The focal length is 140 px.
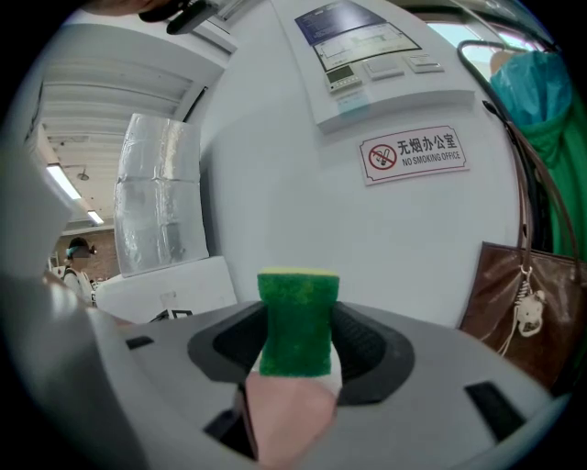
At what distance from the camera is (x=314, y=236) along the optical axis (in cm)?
37.5

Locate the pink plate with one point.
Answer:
[286,417]

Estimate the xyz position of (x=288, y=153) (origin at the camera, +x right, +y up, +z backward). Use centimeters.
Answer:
(-2.9, 25.1, -39.9)

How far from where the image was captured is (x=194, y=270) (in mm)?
440

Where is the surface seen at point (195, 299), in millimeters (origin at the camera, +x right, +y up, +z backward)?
(-375, -243, -413)

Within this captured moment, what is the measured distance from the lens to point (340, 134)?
314mm

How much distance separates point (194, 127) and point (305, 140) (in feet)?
2.100

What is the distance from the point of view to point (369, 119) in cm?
27.2

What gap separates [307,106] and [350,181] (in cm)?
29.4

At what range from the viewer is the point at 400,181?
0.257 m

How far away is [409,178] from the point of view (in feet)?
0.807

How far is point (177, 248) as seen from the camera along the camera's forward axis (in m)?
0.443

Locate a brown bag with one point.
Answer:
(518, 302)

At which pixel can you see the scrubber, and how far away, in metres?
(296,322), 0.097 metres

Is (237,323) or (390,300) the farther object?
(390,300)

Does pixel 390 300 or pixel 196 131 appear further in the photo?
pixel 196 131

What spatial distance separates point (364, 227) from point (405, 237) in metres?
0.097

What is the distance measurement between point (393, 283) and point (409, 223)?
5.56 inches

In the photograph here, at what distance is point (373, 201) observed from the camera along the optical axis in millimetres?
293
